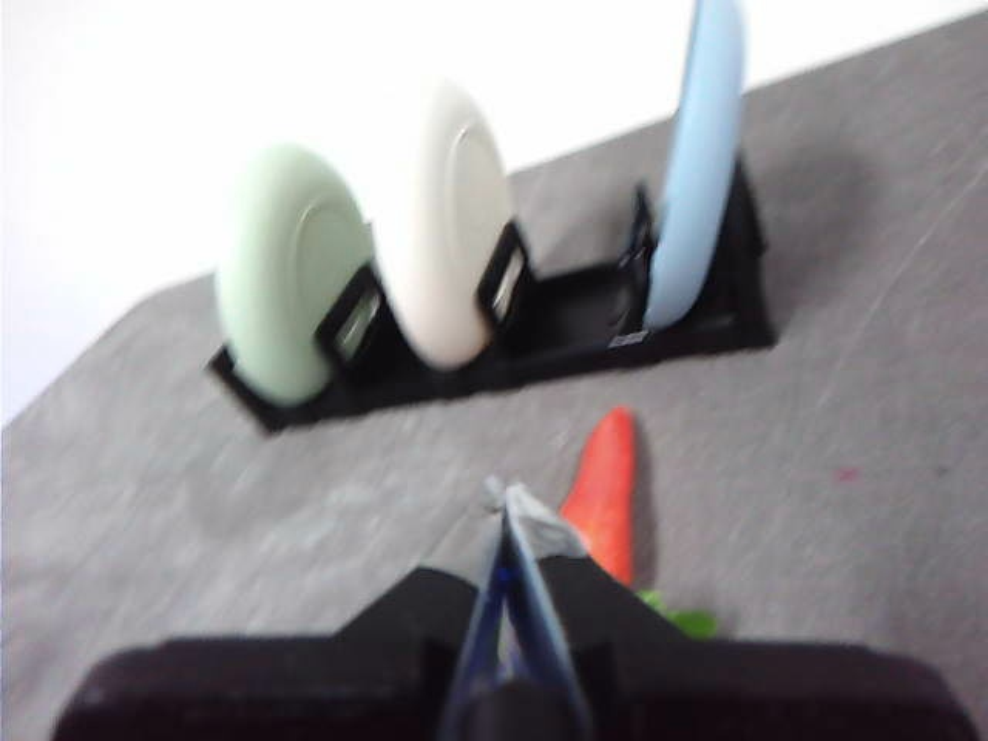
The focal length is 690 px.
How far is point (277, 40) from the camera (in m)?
0.775
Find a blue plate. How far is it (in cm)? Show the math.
Pixel: (698, 155)
Edge pixels: (668, 162), (733, 172)
Span in the image = √((733 − 668)² + (172 − 162)²) = 66 px
Real span ≈ 3.1 cm
Depth = focal length × real span ÷ span in the image = 690 × 3.1 ÷ 66 = 32.4 cm
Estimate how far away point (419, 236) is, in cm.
38.5
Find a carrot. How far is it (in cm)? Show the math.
Pixel: (605, 494)
Edge pixels: (569, 494), (634, 496)
Span in the image = √((634 − 569)² + (496 − 494)²) = 65 px
Real span ≈ 3.3 cm
Depth = focal length × real span ÷ span in the image = 690 × 3.3 ÷ 65 = 35.0 cm
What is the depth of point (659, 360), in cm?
43.3
